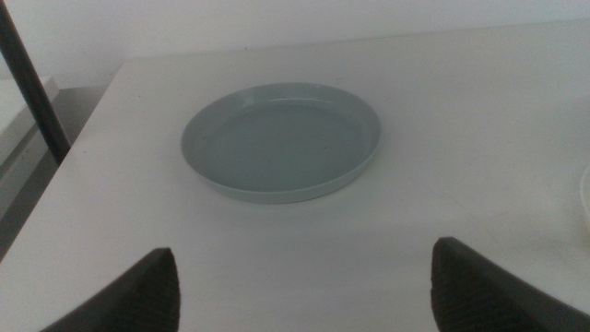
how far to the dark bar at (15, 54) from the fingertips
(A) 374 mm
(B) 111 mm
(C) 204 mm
(A) 374 mm
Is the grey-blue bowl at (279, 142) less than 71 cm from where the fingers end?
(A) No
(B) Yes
(B) Yes
